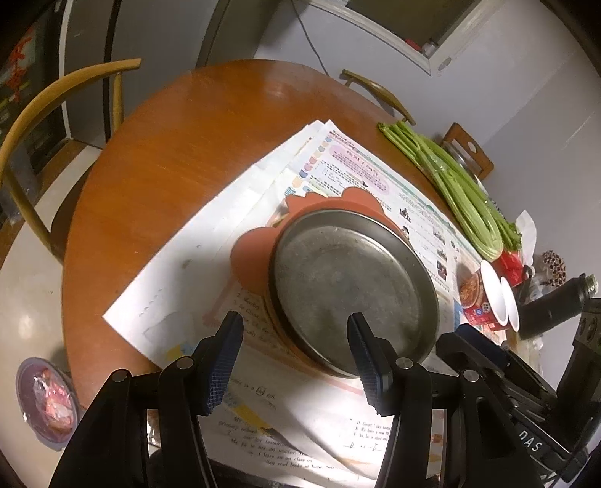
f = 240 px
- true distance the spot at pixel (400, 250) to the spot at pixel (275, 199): 0.119 metres
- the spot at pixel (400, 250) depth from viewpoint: 0.180 metres
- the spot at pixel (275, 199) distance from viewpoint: 0.215 metres
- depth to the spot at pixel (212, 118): 0.243 metres
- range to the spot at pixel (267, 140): 0.263 metres
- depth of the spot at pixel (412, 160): 0.464 metres
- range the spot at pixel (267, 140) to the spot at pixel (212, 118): 0.075 metres
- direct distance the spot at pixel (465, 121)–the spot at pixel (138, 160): 1.675 metres
